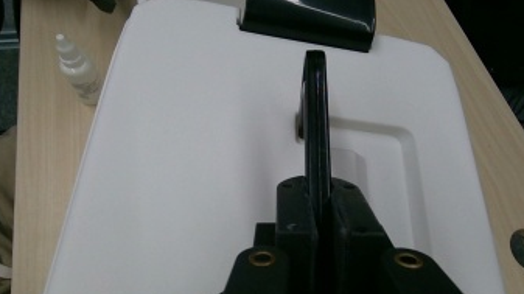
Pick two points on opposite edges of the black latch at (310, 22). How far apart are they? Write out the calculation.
Actual span: about 7.1 cm
Edges: (238, 22), (375, 22)
Span in pixels = 375 - 238 = 137 px
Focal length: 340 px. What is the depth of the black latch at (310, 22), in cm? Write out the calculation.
Distance = focal length * actual span / span in pixels = 340 * 7.1 / 137 = 17.6 cm
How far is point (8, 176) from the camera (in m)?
0.406
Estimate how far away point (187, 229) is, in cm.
12.0
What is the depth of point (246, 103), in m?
0.162
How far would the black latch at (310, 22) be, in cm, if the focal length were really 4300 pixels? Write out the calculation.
Distance = focal length * actual span / span in pixels = 4300 * 7.1 / 137 = 222.8 cm
